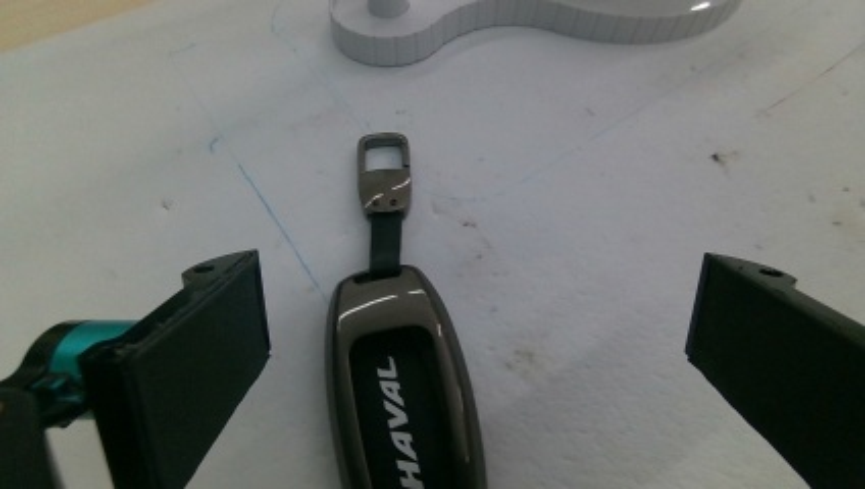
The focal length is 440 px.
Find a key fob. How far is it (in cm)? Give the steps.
Position in the image: (404, 414)
Endpoints: (330, 394), (465, 373)
Size in pixels = sqrt((465 - 330)^2 + (394 - 373)^2) = 137 px
Physical size ≈ 3.9 cm
Distance = focal length * physical size / size in pixels = 440 * 3.9 / 137 = 12.5 cm
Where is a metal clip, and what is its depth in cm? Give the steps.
Position in the image: (382, 184)
Endpoints: (360, 174), (409, 171)
Size in pixels = sqrt((409 - 360)^2 + (174 - 171)^2) = 49 px
Physical size ≈ 1.9 cm
Distance = focal length * physical size / size in pixels = 440 * 1.9 / 49 = 17.1 cm
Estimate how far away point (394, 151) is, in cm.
18.7
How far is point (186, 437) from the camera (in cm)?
6.6
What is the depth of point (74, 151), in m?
0.19
